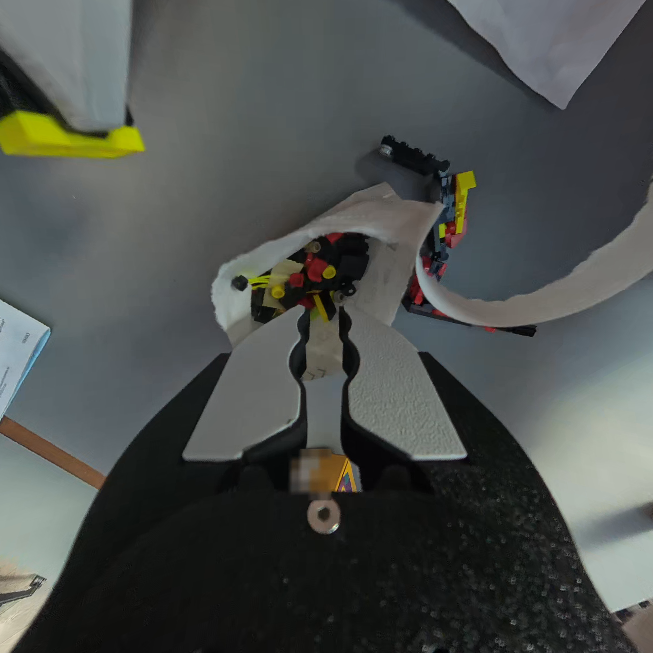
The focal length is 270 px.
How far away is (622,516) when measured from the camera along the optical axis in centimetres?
31.2

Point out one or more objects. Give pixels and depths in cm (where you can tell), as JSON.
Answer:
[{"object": "part-built model", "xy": [448, 219]}, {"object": "loose bricks", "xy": [311, 275], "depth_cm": 14.2}, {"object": "torn white paper bag", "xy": [356, 219], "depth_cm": 12.7}, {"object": "grey table", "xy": [247, 105], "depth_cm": 15.3}]

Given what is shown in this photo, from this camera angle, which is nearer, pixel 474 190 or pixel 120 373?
pixel 474 190

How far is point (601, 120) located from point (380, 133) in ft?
0.436

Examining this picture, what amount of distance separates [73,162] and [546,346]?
34.7cm

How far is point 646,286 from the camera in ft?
0.674

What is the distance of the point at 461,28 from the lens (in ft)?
0.474

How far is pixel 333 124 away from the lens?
0.518 ft

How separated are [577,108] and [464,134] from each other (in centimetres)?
6.6

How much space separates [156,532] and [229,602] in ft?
0.058

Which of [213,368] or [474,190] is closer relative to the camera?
[213,368]

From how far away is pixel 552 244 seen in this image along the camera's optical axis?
190 mm

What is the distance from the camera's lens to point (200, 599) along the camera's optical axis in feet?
0.133

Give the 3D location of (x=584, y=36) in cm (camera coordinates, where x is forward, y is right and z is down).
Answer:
(14.6, 13.7, -15.4)

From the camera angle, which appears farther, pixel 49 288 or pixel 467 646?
pixel 49 288

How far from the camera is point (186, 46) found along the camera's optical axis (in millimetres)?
142

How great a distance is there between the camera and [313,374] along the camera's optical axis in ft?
0.475

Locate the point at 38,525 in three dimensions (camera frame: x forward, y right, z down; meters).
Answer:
(0.269, -0.282, 0.195)
